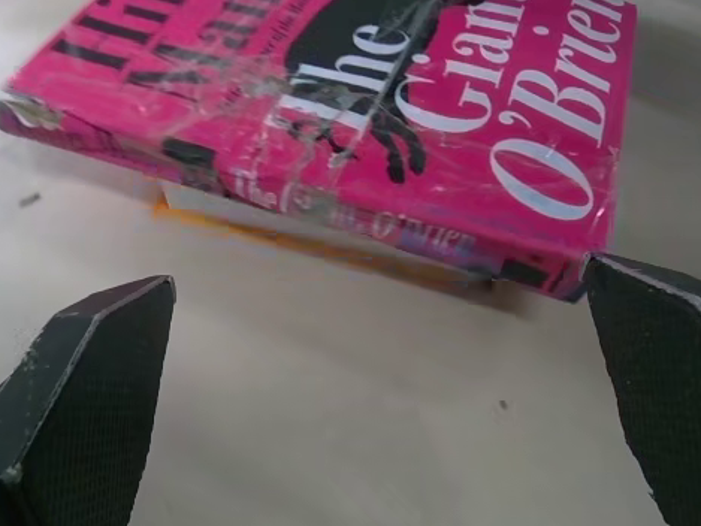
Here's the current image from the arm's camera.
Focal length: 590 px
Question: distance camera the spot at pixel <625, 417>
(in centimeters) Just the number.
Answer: 9

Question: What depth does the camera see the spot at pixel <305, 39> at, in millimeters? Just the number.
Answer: 223

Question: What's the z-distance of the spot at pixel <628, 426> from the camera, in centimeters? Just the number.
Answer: 9

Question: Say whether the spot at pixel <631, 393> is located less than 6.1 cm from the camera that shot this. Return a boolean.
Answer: False

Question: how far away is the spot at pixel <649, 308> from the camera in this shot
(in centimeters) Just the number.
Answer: 8

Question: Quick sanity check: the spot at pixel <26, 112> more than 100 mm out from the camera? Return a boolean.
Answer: True

